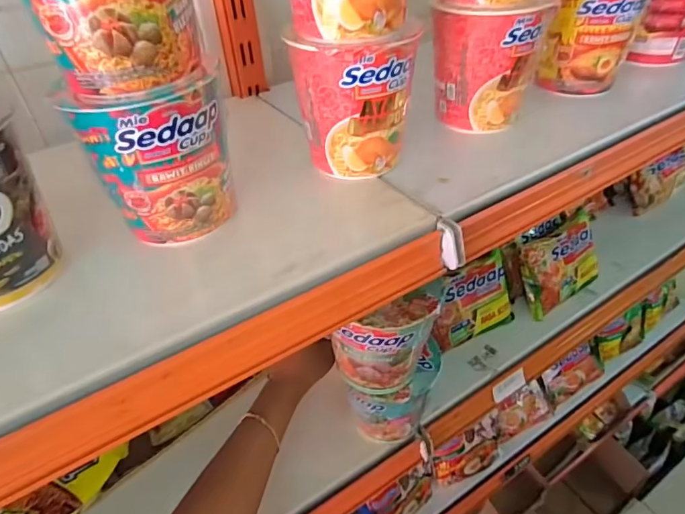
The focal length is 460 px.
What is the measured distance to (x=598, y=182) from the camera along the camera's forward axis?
16.78 inches

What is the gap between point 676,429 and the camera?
167.1cm

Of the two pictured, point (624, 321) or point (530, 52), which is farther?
point (624, 321)

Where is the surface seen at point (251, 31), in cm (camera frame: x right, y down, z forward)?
(-10.6, -26.1, 53.3)

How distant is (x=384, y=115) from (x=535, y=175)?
0.463 ft

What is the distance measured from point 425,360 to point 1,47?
0.524 meters

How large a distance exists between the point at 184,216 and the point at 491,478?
2.644 ft

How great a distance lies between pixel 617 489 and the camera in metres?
1.596

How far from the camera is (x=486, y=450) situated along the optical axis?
0.840 metres

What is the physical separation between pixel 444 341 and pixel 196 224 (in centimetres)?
38.2

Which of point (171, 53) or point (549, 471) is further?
point (549, 471)

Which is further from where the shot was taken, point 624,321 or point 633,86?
point 624,321

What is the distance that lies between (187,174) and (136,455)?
0.395 meters

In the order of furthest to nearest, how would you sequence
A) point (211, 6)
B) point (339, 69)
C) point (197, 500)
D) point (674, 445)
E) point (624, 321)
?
1. point (674, 445)
2. point (624, 321)
3. point (211, 6)
4. point (197, 500)
5. point (339, 69)

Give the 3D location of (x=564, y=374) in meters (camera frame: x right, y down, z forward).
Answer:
(0.450, 0.237, 0.946)

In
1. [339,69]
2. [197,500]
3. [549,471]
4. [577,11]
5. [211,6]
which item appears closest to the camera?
[339,69]

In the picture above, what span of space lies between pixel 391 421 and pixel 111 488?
30.6cm

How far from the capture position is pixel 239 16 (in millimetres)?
518

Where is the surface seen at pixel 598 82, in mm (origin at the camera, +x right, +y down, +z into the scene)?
(271, -185, 492)

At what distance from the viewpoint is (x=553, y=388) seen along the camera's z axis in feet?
3.070

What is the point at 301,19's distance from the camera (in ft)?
1.064

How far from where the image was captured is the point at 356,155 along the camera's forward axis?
37.5 cm

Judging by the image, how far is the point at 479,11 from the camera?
0.374 meters
